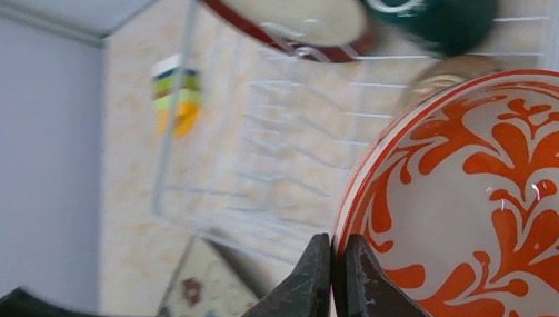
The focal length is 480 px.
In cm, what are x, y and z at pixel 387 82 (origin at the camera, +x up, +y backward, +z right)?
(7.8, -49.1, 11.2)

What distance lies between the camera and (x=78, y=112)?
0.968 meters

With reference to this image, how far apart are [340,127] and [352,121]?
0.056 ft

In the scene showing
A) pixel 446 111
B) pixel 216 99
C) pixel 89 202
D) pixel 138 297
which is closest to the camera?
pixel 446 111

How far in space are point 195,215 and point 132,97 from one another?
0.289 metres

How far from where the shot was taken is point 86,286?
0.901 m

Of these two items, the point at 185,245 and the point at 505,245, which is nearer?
the point at 505,245

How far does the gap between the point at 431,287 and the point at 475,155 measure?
0.049 meters

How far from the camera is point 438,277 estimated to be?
16.1 centimetres

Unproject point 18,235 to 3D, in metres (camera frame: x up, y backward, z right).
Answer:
(-0.127, -0.851, -0.421)

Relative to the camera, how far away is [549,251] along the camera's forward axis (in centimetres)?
16.2

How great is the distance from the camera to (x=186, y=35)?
782 millimetres

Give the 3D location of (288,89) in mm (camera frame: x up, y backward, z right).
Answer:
(84, -597, 13)

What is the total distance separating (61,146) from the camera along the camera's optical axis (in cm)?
93.2

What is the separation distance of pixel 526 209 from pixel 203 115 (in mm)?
591

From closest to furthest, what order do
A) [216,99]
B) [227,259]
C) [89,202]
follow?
1. [227,259]
2. [216,99]
3. [89,202]

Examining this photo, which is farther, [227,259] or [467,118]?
[227,259]

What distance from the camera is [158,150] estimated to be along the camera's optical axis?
0.788 meters

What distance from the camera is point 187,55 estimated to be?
749 millimetres

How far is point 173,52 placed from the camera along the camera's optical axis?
2.621 ft

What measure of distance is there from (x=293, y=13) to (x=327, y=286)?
419mm

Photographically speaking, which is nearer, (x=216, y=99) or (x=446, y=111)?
(x=446, y=111)

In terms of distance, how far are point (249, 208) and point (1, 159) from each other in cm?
48.5
